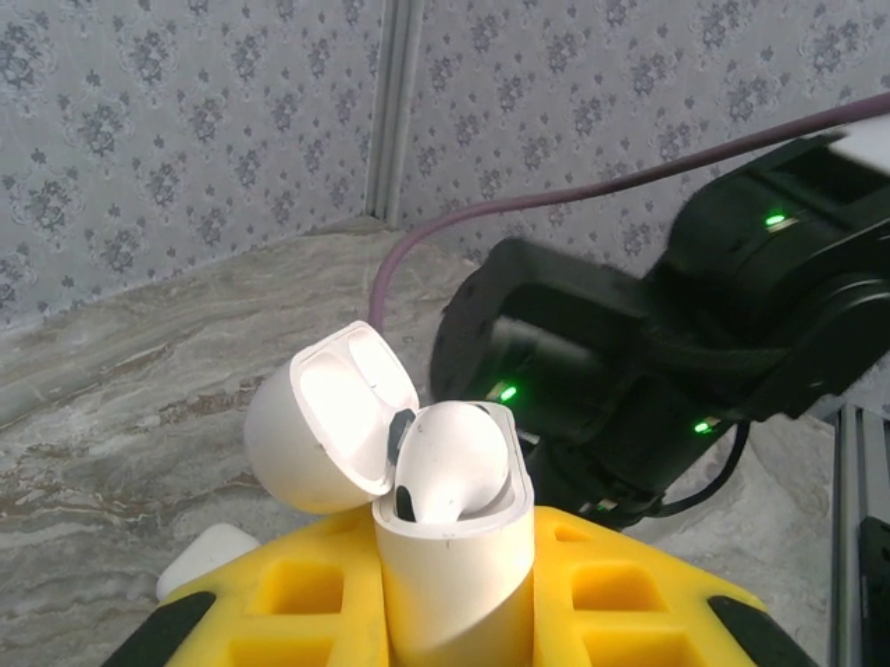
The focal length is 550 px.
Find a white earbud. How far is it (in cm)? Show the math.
Position in the image: (452, 464)
Edge pixels: (398, 462), (508, 462)
Size in pixels = 508 - 398 = 110 px
Physical size ≈ 1.5 cm
Distance from the camera = focal length * physical size / size in pixels = 550 * 1.5 / 110 = 7.5 cm
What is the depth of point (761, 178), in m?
0.210
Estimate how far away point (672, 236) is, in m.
0.228
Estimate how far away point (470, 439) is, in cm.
7.1
